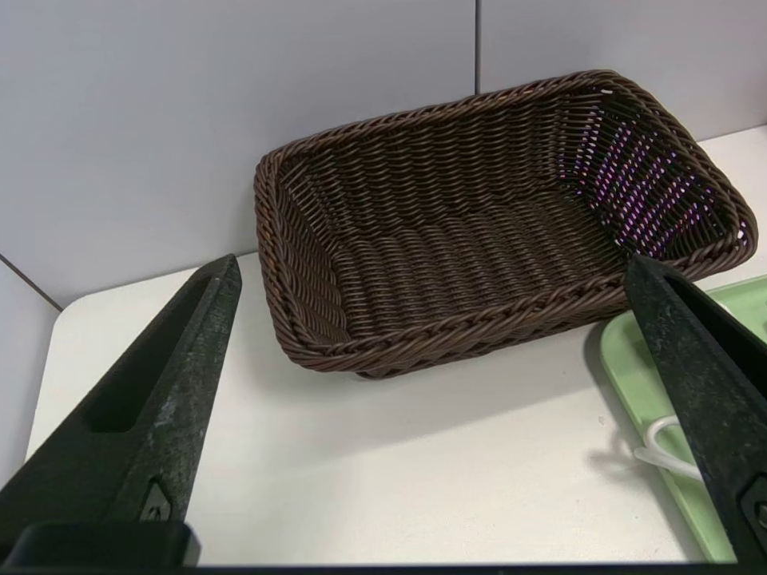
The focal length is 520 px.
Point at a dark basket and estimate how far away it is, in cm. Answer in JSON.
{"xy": [441, 327], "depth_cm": 28.7}
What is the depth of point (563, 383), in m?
0.36
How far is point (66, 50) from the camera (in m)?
0.31
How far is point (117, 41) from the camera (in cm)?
31.5
